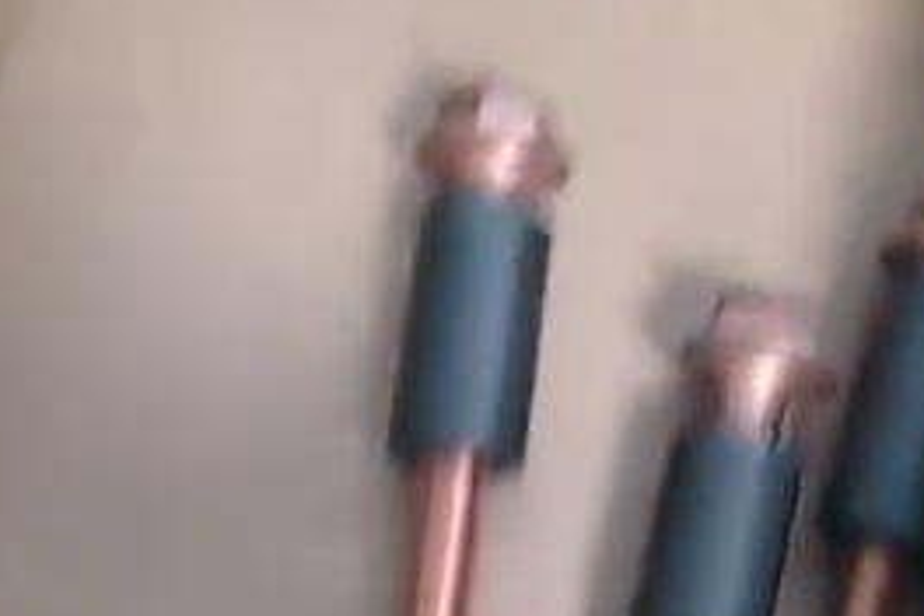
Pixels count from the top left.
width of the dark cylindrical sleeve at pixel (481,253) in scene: 17mm
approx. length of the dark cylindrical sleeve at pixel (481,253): 32mm
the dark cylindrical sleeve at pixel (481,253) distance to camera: 202mm
